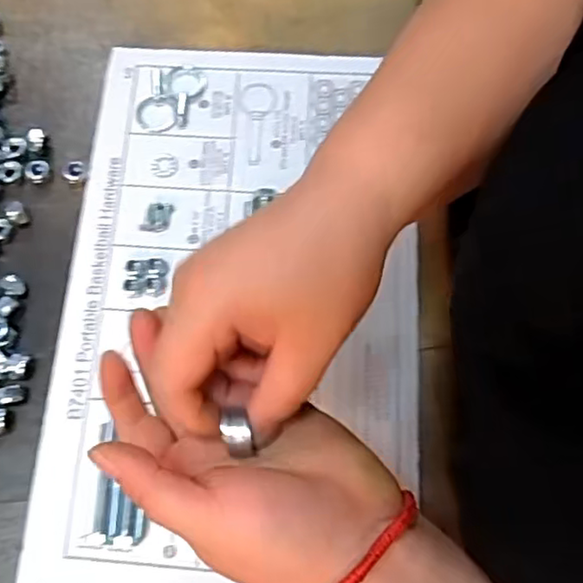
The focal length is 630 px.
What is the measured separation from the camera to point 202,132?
17.94 inches

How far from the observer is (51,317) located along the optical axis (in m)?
0.40

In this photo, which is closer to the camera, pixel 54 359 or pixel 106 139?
pixel 54 359

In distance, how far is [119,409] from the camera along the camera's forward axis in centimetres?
27.8

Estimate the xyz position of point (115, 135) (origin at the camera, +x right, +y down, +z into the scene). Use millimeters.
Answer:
(-130, -113, 450)

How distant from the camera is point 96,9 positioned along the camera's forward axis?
50.0cm

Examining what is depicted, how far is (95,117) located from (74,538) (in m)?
0.30

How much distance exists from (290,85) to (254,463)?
30.4cm

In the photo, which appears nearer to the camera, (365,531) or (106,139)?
(365,531)

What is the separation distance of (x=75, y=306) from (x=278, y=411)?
0.632ft

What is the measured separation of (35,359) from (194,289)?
18.8 cm

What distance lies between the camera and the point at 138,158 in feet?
1.46

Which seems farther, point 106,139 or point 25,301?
point 106,139

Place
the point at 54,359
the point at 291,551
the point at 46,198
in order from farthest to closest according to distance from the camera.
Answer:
the point at 46,198
the point at 54,359
the point at 291,551

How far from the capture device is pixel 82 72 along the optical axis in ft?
1.56

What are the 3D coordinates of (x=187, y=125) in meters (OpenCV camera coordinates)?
(-0.078, -0.119, 0.456)

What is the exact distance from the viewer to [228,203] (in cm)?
43.4

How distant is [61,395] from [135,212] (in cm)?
13.6

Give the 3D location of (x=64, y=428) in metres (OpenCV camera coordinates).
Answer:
(-0.139, 0.084, 0.362)

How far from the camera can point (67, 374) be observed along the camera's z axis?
37.5 centimetres

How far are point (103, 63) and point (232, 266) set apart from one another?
308mm

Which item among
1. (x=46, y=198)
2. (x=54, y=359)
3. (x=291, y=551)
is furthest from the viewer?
(x=46, y=198)

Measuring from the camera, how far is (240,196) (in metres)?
0.43
